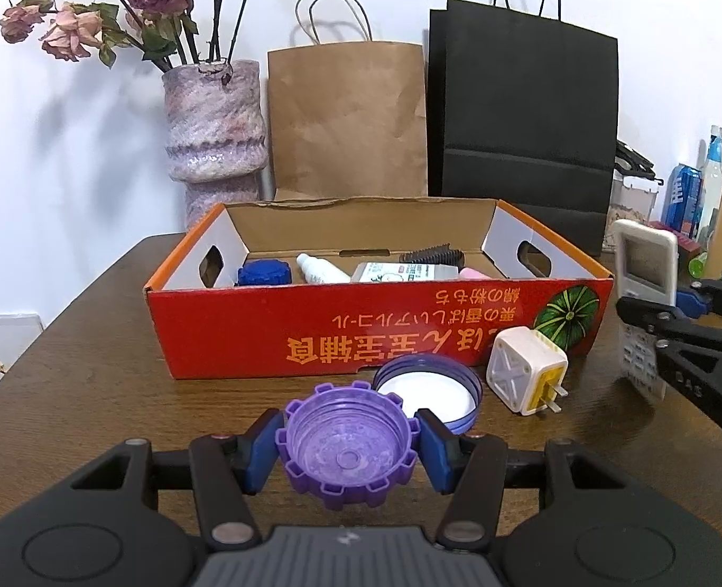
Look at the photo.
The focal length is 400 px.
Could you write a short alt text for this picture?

A robot gripper holds a purple gear-shaped object over a wooden table, in front of an open red box, paper bags and a vase of flowers.

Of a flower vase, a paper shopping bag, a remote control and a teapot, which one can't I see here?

Teapot

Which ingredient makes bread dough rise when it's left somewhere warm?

Yeast

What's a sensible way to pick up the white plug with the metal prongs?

Grip it by its boxy white body so the prongs don't get bent.

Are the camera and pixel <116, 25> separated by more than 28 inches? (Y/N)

N.

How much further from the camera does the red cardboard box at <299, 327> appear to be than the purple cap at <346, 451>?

Around 4.2 inches.

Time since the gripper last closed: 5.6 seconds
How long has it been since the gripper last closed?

5.6 seconds

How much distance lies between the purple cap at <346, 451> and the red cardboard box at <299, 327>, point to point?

Around 4.6 inches.

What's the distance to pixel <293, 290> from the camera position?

Around 8.9 inches.

